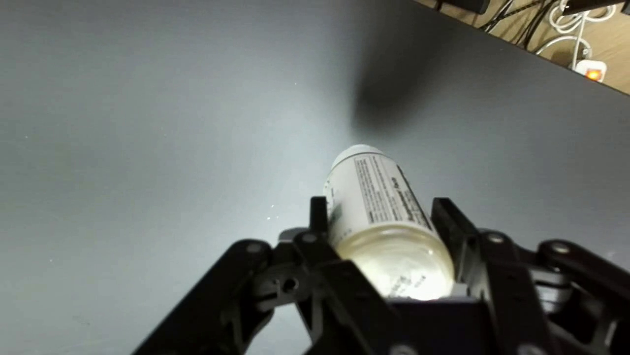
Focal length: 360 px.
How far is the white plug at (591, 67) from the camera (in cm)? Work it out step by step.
Real span ≈ 9.1 cm
Edge pixels: (578, 61), (605, 74)
Span in pixels = √((605 − 578)² + (74 − 61)²) = 30 px
Depth = focal length × real span / span in pixels = 360 × 9.1 / 30 = 109.2 cm
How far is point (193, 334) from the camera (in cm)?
8.2
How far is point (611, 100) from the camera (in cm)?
28.1
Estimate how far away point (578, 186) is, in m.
0.307
